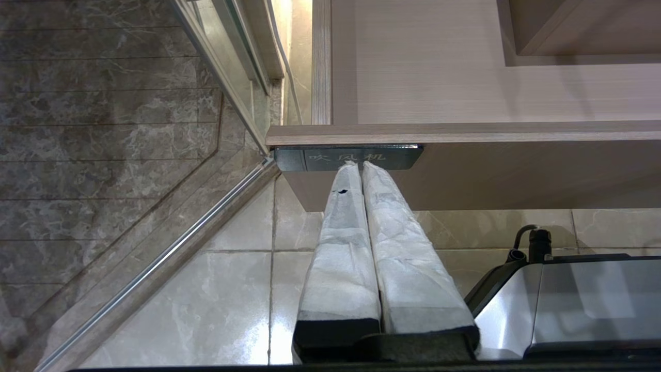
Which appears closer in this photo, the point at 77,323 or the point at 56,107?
the point at 77,323

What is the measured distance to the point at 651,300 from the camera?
37.6 cm

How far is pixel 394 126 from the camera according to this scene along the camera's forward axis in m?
0.21

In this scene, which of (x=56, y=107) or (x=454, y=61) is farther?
(x=56, y=107)

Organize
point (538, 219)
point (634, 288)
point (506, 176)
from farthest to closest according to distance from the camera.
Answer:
point (538, 219) → point (634, 288) → point (506, 176)

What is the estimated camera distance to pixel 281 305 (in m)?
0.60

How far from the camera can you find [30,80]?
70.7 cm

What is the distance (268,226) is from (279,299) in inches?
5.31

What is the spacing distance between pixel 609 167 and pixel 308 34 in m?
0.64

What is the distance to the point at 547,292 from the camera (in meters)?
0.38

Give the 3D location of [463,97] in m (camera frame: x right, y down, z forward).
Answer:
(0.175, -0.122, 0.422)

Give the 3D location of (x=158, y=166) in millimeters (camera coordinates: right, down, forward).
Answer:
(-325, -52, 651)

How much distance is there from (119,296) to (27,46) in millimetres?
598

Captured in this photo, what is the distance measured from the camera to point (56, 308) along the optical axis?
1.940 ft

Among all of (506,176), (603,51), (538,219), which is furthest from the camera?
(538,219)

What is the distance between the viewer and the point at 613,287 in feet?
1.25

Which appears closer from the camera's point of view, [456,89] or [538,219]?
[456,89]

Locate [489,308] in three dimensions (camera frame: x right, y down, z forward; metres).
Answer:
(0.186, 0.130, 0.376)

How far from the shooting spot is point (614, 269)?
383 mm

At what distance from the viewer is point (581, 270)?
384mm

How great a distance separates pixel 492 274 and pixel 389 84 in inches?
10.75

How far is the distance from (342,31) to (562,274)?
407 millimetres

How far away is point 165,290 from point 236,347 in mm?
165
